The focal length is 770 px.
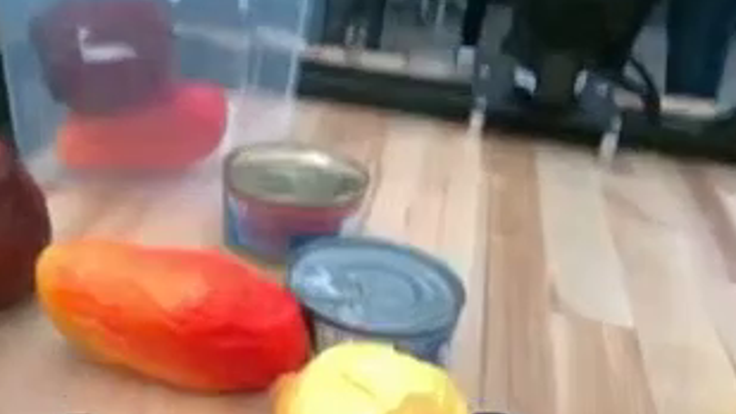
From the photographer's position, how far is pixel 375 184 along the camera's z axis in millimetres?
563

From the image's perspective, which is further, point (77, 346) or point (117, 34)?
point (117, 34)

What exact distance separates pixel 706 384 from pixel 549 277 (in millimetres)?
106

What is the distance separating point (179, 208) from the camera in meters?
0.480

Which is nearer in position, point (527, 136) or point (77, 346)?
point (77, 346)

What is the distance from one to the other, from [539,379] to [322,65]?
45.4 cm

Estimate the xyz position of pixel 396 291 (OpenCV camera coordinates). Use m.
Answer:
(0.012, 0.040, 0.373)

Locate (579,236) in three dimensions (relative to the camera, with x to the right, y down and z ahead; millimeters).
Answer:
(133, 21, 531)

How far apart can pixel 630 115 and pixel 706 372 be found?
1.128 ft

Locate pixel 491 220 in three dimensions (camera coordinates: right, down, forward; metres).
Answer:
(0.079, 0.010, 0.535)

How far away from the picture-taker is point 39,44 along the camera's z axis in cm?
43.9

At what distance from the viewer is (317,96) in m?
0.720

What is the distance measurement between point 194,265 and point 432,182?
0.287 meters

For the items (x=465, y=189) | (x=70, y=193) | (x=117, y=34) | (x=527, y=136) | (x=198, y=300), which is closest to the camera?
(x=198, y=300)

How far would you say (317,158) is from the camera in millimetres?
476

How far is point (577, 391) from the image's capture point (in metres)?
0.375

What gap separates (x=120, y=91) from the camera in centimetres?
45.0

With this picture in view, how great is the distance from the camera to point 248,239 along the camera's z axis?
435mm

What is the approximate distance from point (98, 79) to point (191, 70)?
0.189ft

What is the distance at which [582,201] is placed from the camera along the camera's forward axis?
58.6 centimetres

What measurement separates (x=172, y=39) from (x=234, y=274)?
17.0cm

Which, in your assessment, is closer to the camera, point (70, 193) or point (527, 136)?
point (70, 193)

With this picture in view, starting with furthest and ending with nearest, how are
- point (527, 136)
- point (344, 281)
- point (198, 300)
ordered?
point (527, 136) → point (344, 281) → point (198, 300)
